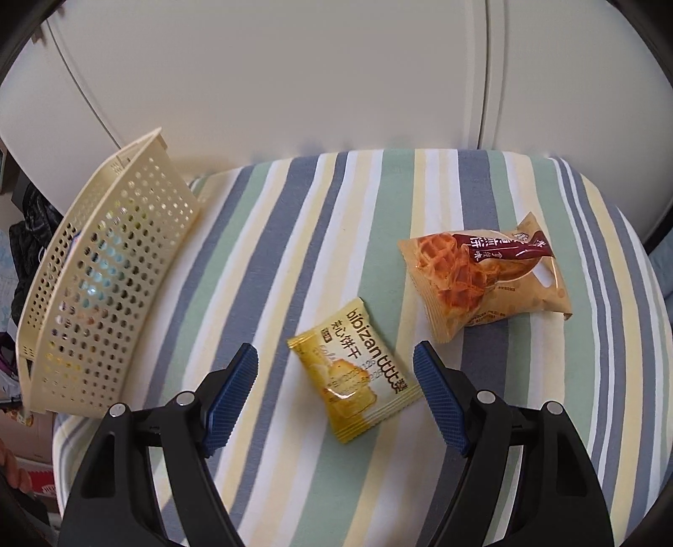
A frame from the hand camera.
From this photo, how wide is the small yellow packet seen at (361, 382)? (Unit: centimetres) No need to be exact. I'd put it at 4 centimetres.
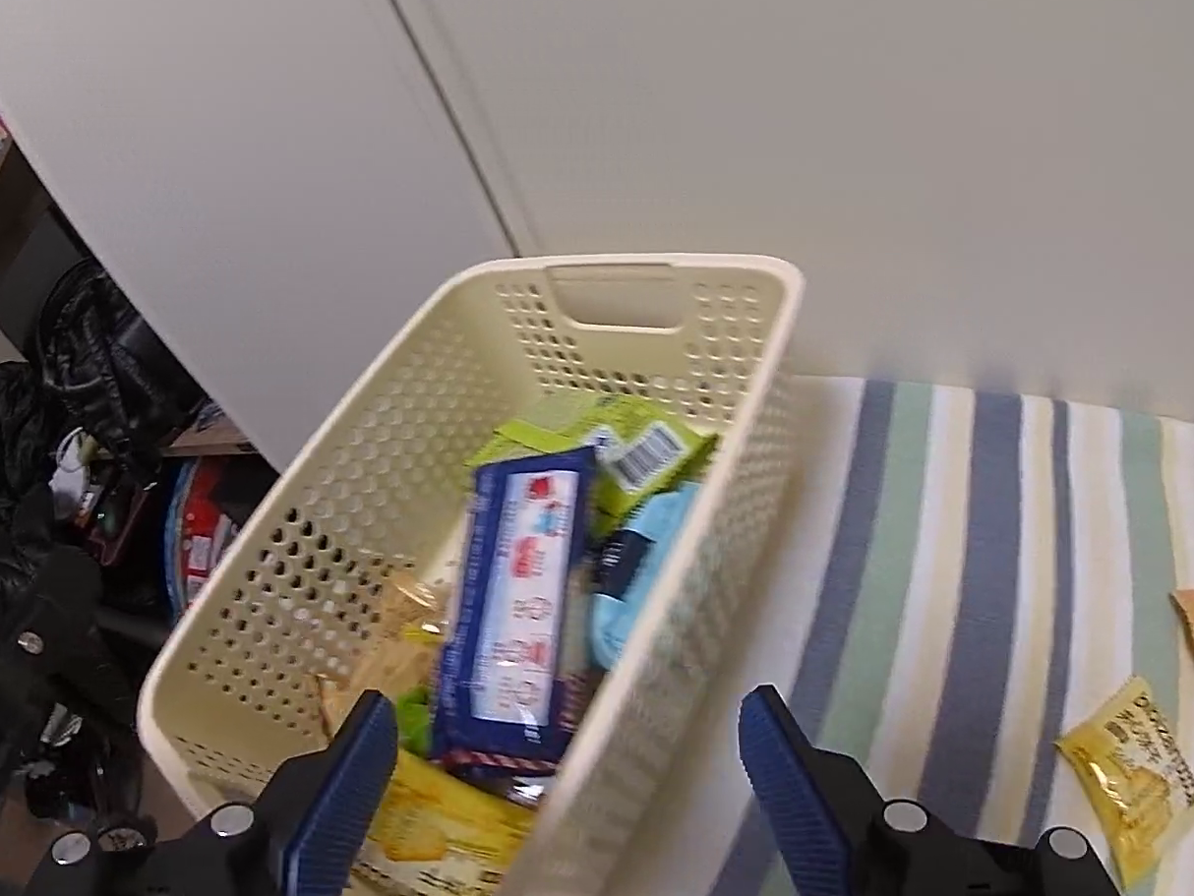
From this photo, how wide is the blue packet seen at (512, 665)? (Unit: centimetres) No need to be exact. I'd put it at 4 centimetres.
